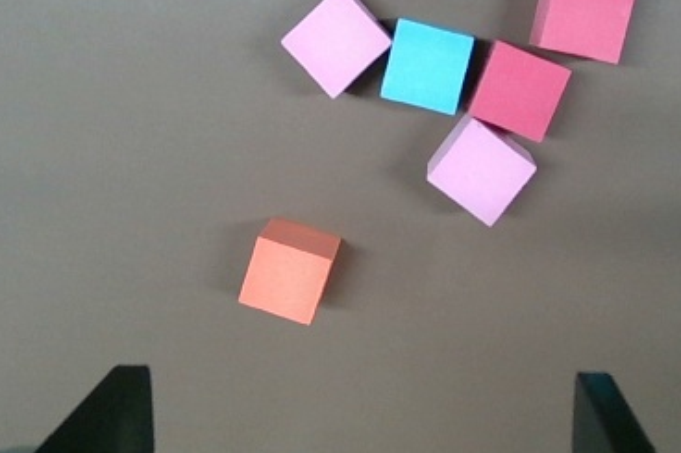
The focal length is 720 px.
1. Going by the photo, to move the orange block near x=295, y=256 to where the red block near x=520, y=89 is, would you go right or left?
right
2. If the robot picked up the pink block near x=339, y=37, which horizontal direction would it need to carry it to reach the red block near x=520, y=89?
right
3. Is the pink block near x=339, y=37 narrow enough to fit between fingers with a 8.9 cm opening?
yes
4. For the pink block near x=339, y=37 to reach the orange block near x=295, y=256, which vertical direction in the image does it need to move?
down
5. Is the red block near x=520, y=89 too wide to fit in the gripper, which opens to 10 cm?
no
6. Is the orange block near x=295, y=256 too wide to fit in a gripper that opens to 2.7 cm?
yes
